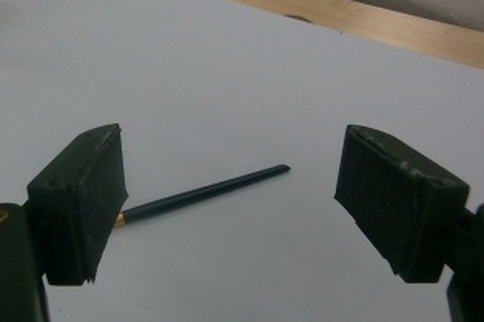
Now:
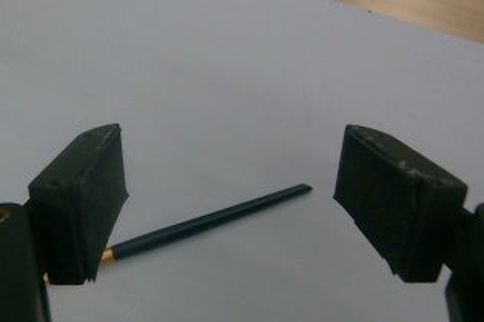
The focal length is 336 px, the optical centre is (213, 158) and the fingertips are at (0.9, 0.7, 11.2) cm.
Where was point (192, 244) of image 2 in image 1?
[191, 211]
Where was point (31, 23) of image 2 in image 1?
[55, 42]
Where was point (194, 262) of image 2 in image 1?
[192, 226]
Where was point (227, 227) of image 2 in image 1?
[220, 198]
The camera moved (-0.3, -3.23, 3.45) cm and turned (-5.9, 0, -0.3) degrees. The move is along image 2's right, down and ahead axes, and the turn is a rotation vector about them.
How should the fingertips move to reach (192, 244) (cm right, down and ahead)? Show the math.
In image 1: (191, 211)
Lens distortion: small
Corrected for the turn = (191, 211) rotated by (5.9, 0, 0.3) degrees = (191, 176)
Shift in y = 176 - 244 = -68 px
Pixels from centre = 176 - 158 = 18 px
Depth = (focal length * move down - pixels from centre * move ahead) / shift = (336 * (-3.23) - 18 * 3.45) / (-68) = (-1085.28 - 62.1) / (-68) = -1147.38 / (-68) = 16.9 cm
Right of the camera = (x - centre x) * depth / focal length = (192 - 213) * 16.9 / 336 = -1.1 cm
Down from the camera = (y - centre y) * depth / focal length = (244 - 158) * 16.9 / 336 = 4.3 cm
Offset = (right, down, depth) - fingertips = (-1.1, 4.3, 16.9) - (0.9, 0.7, 11.2) = (-2.0, 3.6, 5.7) cm
If I closed now, would that point be between the fingertips? no
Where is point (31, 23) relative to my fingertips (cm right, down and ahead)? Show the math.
In image 1: (55, 42)
Lens distortion: small
Corrected for the turn = (55, 42) rotated by (5.9, 0, 0.3) degrees = (49, 1)
Shift in y = 1 - 23 = -22 px
Pixels from centre = 1 - 158 = -157 px
Depth = (focal length * move down - pixels from centre * move ahead) / shift = (336 * (-3.23) - (-157) * 3.45) / (-22) = (-1085.28 - (-541.65)) / (-22) = -543.63 / (-22) = 24.7 cm
Right of the camera = (x - centre x) * depth / focal length = (31 - 213) * 24.7 / 336 = -13.4 cm
Down from the camera = (y - centre y) * depth / focal length = (23 - 158) * 24.7 / 336 = -9.9 cm
Offset = (right, down, depth) - fingertips = (-13.4, -9.9, 24.7) - (0.9, 0.7, 11.2) = (-14.3, -10.6, 13.5) cm
If I closed now, would that point be between the fingertips? no
